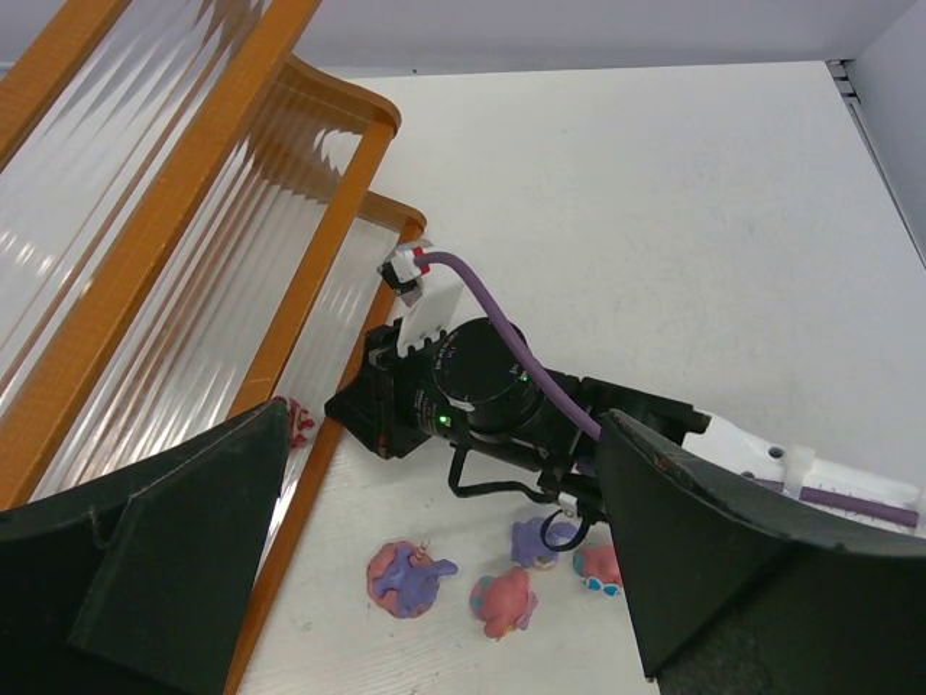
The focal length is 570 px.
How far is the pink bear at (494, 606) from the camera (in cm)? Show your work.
Real span ≈ 5.2 cm
Endpoints: (474, 614), (533, 593)
Span in the image = √((533 - 474)² + (614 - 593)²) = 63 px
Distance = focal length × real span / span in the image = 570 × 5.2 / 63 = 47.0 cm
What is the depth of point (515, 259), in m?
0.620
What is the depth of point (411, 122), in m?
0.656
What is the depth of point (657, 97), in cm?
73.4
